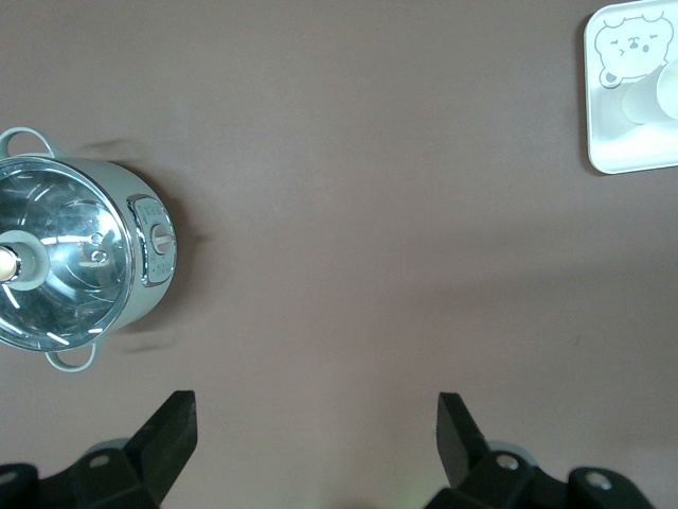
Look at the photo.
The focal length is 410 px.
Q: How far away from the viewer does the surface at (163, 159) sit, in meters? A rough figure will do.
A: 0.61 m.
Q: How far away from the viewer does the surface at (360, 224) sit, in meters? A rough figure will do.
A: 0.61 m.
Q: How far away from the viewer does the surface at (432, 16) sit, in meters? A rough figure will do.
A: 0.56 m.
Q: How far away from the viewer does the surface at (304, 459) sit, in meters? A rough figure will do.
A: 0.67 m.
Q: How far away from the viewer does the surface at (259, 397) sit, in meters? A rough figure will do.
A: 0.66 m.
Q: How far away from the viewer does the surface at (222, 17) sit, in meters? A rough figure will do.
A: 0.57 m.
